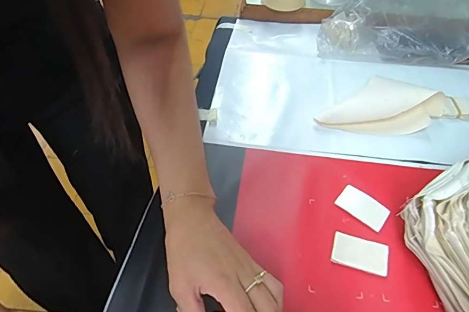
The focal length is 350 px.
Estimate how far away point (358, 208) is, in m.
0.406
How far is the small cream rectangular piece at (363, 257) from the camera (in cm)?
36.9
